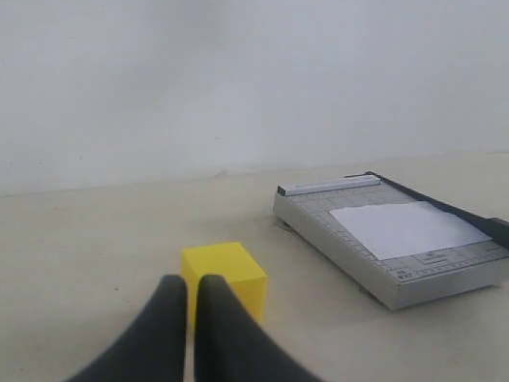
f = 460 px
sideways move to the yellow cube @ (228, 259) - right 0.04 m
